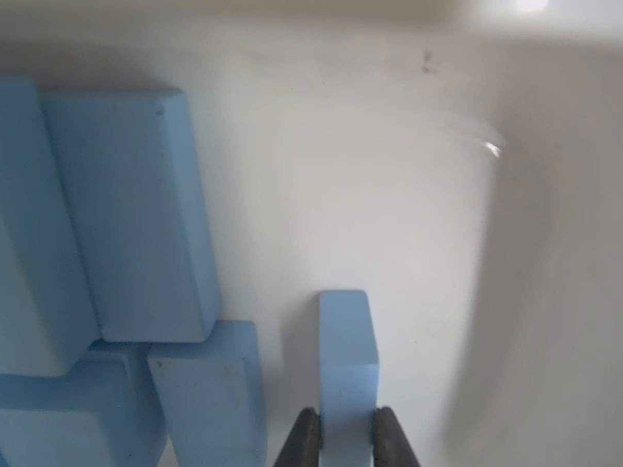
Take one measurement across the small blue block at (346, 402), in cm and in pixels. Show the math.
True size ≈ 1.4 cm
Endpoints: (320, 402), (376, 402)
Apparent size = 376 - 320 = 56 px
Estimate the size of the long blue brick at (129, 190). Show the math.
True size ≈ 6.0 cm
Endpoints: (113, 91), (155, 341)
Apparent size = √((155 - 113)² + (341 - 91)²) = 254 px
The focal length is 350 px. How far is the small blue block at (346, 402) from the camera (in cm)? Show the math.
Depth = focal length · true size / apparent size = 350 · 1.4 / 56 = 8.7 cm
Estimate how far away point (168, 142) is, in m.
0.076
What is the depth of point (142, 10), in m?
0.074
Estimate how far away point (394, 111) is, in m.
0.082
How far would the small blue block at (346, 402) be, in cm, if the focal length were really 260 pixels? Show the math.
Depth = focal length · true size / apparent size = 260 · 1.4 / 56 = 6.5 cm
